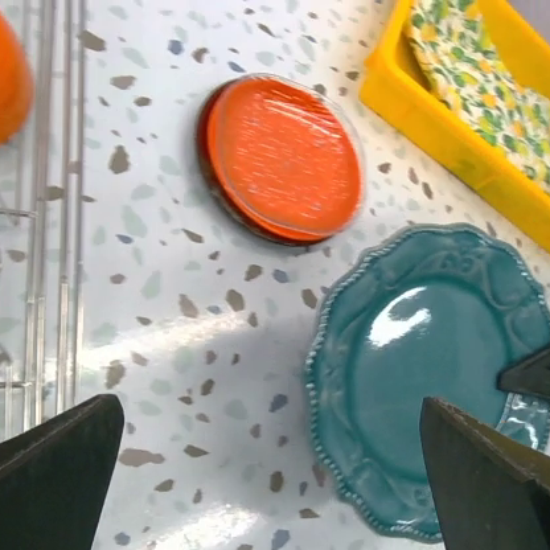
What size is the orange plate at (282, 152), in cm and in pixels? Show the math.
Physical size ≈ 15.4 cm
Edges: (248, 76), (319, 240)
Apparent size = √((319 - 248)² + (240 - 76)²) = 179 px
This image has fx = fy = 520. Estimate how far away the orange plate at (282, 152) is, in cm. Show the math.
Distance from the camera = focal length × physical size / apparent size = 520 × 15.4 / 179 = 44.7 cm
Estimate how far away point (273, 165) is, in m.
0.44
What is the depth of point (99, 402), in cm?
13.3
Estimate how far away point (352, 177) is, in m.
0.48
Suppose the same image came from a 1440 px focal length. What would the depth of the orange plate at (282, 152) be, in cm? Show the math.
Distance from the camera = focal length × physical size / apparent size = 1440 × 15.4 / 179 = 123.9 cm
